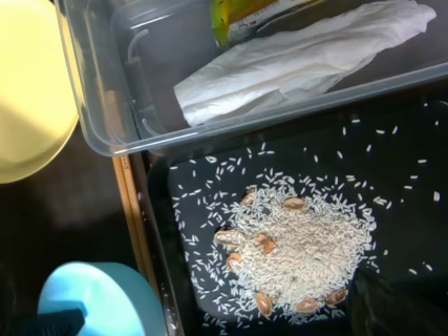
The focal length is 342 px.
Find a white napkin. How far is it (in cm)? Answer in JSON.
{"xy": [295, 53], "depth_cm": 26.6}
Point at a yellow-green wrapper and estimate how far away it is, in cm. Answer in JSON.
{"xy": [264, 5], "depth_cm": 26.7}
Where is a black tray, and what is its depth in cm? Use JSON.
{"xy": [431, 173], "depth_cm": 28.0}
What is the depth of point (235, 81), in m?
0.269
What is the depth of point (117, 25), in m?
0.300
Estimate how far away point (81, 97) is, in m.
0.206
